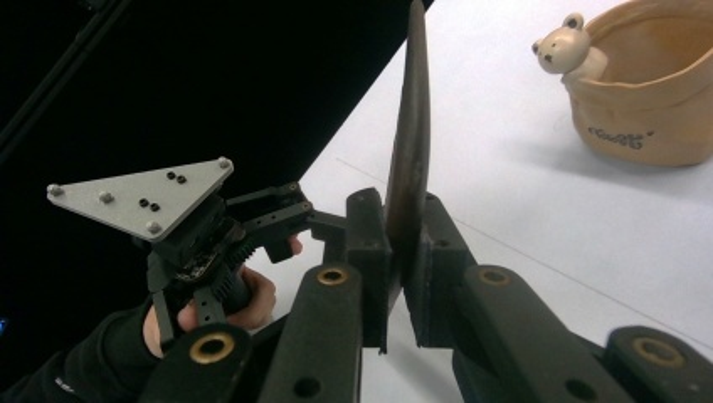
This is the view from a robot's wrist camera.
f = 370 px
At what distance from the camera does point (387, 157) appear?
About 43.5 centimeters.

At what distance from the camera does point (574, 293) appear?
About 22.6 centimeters.

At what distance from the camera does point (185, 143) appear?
About 103.9 centimeters.

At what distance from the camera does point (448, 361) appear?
About 25.7 centimeters.

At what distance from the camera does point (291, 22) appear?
About 106.6 centimeters.

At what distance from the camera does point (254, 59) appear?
About 105.2 centimeters.

